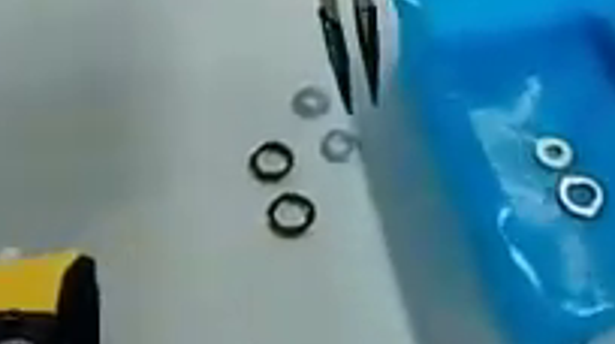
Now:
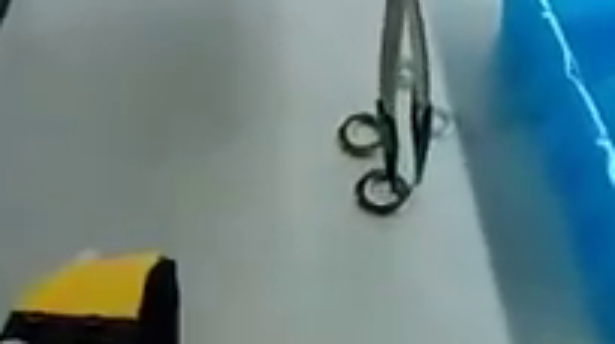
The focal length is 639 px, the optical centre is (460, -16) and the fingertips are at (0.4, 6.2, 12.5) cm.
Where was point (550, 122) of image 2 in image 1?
[447, 140]
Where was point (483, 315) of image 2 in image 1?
[390, 323]
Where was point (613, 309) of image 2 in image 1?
[512, 312]
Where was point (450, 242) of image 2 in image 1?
[357, 258]
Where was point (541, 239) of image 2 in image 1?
[443, 251]
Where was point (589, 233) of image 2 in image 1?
[484, 243]
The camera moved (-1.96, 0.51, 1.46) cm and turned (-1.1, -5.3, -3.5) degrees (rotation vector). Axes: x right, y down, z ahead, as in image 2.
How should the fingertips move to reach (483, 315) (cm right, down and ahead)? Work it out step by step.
In image 1: (390, 323)
Lens distortion: too large to triangulate
Depth ≈ 18.0 cm
Right of the camera ≈ 0.7 cm
Down from the camera ≈ 10.3 cm
From the fingertips = (right, down, depth) - fingertips = (0.7, 10.3, 18.0) - (0.4, 6.2, 12.5) = (0.3, 4.1, 5.5) cm
Between the fingers? no
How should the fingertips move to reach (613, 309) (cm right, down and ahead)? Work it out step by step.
In image 1: (512, 312)
Lens distortion: too large to triangulate
Depth ≈ 16.9 cm
Right of the camera ≈ 4.5 cm
Down from the camera ≈ 9.7 cm
From the fingertips = (right, down, depth) - fingertips = (4.5, 9.7, 16.9) - (0.4, 6.2, 12.5) = (4.1, 3.5, 4.4) cm
Between the fingers? no
